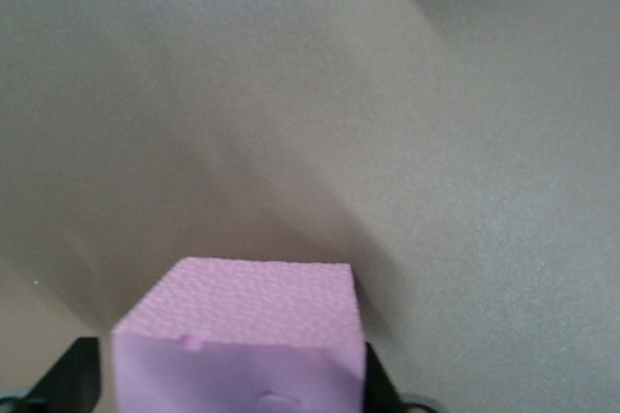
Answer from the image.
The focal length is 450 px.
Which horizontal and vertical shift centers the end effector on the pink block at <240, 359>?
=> 0.8 cm to the right / 3.2 cm up
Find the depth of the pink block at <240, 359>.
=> 10.0 cm
